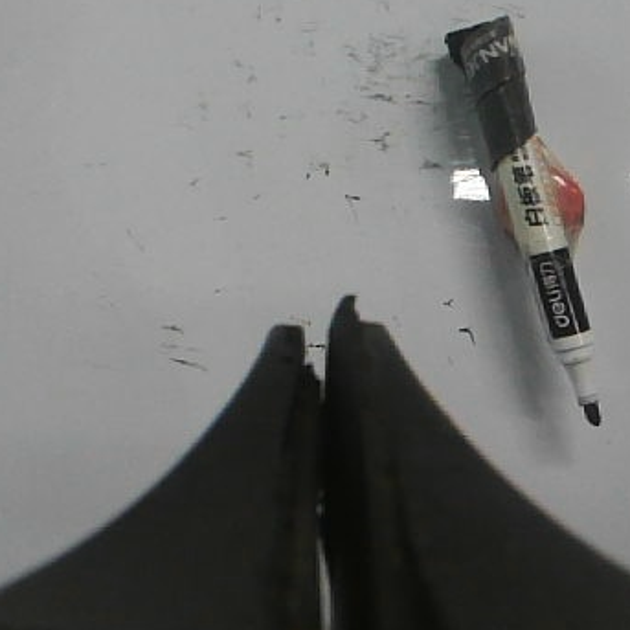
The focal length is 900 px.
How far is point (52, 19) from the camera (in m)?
0.336
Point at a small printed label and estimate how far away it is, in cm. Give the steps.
Position in the image: (561, 298)
Opposite edges: (547, 251), (571, 334)
Size in pixels = √((571 - 547)² + (334 - 251)²) = 86 px
Physical size ≈ 2.7 cm
Depth = focal length · physical size / size in pixels = 900 · 2.7 / 86 = 28.3 cm
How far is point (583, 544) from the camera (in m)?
0.072
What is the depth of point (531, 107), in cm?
29.8
